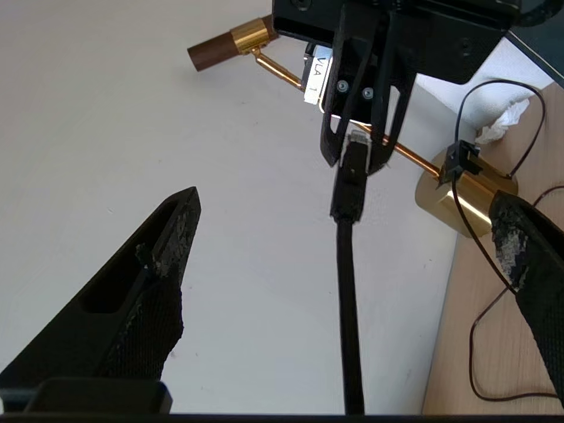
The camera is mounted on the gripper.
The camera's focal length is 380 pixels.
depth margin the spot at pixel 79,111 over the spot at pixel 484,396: 0.087 metres
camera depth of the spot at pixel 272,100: 0.608 metres
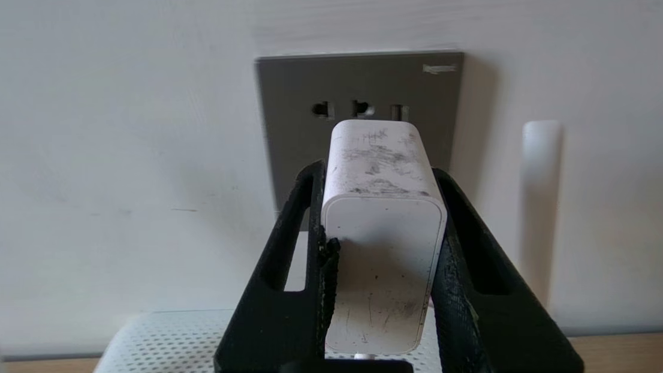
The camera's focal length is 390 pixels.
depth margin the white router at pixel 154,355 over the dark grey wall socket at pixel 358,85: 0.049 metres
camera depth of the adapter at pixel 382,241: 0.094 metres
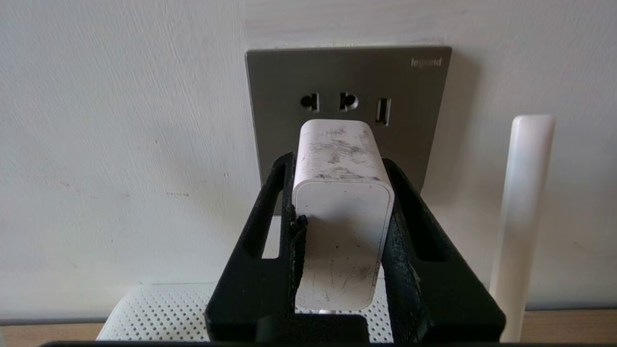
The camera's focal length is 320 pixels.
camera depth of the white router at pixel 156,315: 0.195 metres
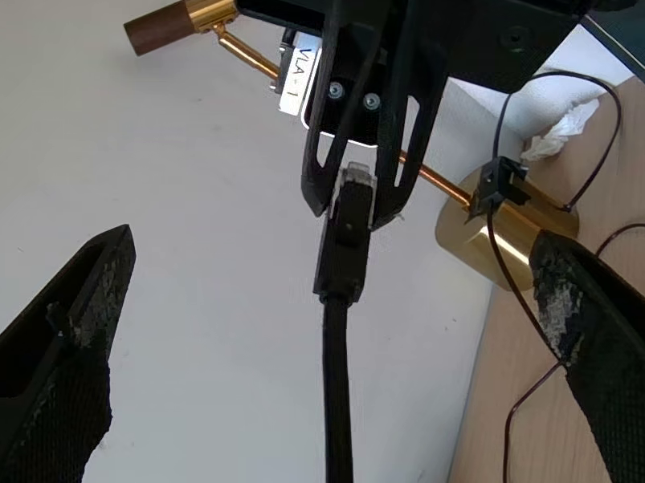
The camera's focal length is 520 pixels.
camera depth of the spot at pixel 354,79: 0.168 metres
